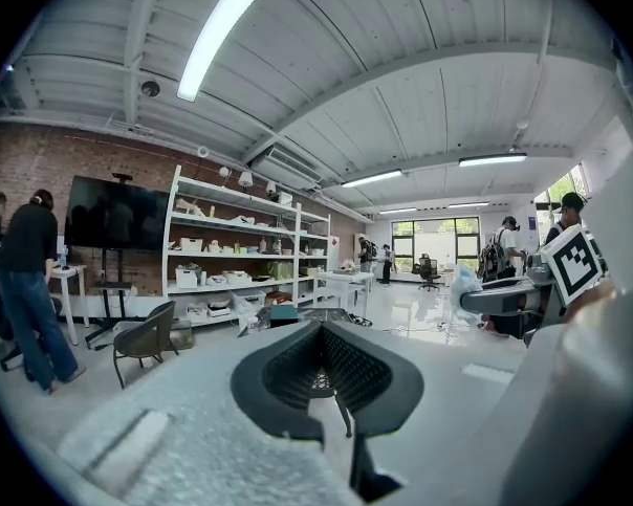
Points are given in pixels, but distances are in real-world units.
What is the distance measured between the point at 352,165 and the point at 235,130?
7.270ft

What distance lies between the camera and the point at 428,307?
292.9cm

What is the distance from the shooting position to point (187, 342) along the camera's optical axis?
1.316 metres

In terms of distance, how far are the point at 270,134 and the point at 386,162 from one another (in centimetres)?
216.3

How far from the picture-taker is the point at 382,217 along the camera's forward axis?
6.283m

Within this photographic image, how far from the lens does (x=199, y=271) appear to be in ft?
5.159

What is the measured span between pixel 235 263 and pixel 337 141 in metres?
2.649

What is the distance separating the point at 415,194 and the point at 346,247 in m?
2.837

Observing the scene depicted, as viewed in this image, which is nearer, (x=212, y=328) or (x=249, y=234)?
(x=212, y=328)

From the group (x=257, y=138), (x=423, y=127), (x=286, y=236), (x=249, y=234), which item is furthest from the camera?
(x=286, y=236)

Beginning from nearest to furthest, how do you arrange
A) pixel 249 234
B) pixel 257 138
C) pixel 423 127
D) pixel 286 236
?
pixel 423 127 < pixel 257 138 < pixel 249 234 < pixel 286 236

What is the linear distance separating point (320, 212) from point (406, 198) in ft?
8.450

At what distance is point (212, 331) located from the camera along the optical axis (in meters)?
1.744

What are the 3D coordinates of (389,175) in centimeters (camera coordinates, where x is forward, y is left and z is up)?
(246.1, -128.7, 136.1)

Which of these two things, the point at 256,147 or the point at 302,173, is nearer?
the point at 256,147

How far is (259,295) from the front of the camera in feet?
6.868

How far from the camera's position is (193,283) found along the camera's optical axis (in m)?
1.528

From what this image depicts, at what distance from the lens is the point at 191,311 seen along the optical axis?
1536mm

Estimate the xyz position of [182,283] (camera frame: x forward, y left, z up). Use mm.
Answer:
(1438, 1473, -352)

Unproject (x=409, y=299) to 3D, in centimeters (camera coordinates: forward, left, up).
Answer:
(365.6, -236.6, -120.2)

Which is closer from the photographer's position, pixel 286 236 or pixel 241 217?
pixel 241 217

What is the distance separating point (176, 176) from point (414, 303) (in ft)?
15.840

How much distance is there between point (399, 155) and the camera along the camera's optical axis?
2.367 meters
